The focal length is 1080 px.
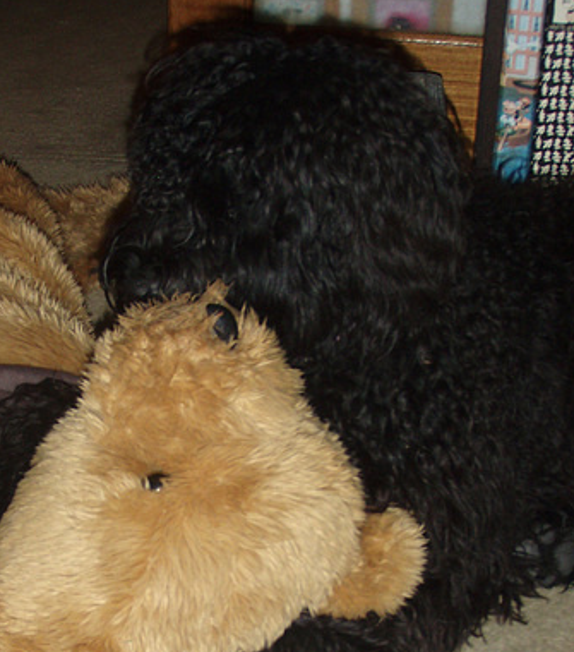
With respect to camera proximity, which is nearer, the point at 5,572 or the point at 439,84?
the point at 5,572

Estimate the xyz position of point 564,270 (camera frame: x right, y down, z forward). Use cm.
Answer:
(36, -7, 145)

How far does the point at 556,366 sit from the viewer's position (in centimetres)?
144

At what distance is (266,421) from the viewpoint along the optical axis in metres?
1.12

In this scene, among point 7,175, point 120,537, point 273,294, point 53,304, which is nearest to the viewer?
point 120,537

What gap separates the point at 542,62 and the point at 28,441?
4.67ft

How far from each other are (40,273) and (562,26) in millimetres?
1173

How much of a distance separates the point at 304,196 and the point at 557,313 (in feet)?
1.32

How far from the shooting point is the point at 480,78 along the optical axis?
2328 millimetres

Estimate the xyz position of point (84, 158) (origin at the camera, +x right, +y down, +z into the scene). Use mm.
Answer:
(-508, -419, 2706)

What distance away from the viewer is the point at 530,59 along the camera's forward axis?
90.3 inches

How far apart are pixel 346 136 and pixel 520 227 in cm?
34

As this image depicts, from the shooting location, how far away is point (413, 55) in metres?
2.31

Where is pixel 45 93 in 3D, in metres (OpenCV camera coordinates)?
(-0.69, -0.67, 3.10)

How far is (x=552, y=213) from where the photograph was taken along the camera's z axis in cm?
152

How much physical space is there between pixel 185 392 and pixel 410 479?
374 mm

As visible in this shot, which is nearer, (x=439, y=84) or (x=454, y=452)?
(x=454, y=452)

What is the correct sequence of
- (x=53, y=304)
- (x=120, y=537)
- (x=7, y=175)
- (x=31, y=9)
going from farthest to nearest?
1. (x=31, y=9)
2. (x=7, y=175)
3. (x=53, y=304)
4. (x=120, y=537)

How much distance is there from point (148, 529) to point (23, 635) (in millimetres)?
176

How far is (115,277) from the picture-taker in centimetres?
132

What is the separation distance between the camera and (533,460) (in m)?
1.48

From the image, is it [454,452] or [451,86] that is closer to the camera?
[454,452]

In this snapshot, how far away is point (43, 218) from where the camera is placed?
2.17 m
